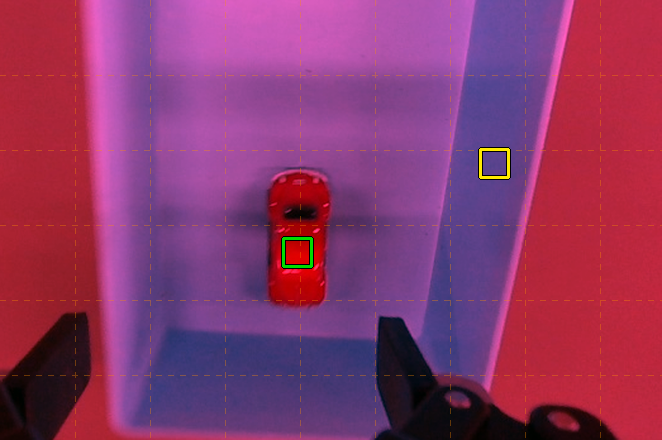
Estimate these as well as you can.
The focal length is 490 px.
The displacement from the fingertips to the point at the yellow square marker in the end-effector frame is 6 inches to the right, 1 inch up and 6 inches forward.
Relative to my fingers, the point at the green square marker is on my right.
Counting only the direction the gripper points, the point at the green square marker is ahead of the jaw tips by 7 inches.
